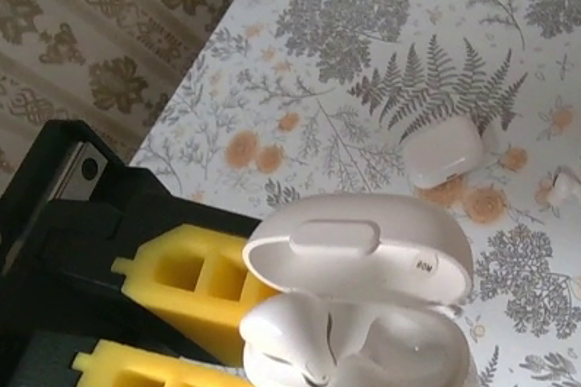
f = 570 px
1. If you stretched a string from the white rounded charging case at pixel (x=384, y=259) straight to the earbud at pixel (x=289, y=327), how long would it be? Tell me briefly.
Best guess: 2.1 centimeters.
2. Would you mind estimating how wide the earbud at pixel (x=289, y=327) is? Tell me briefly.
About 1.6 centimeters across.
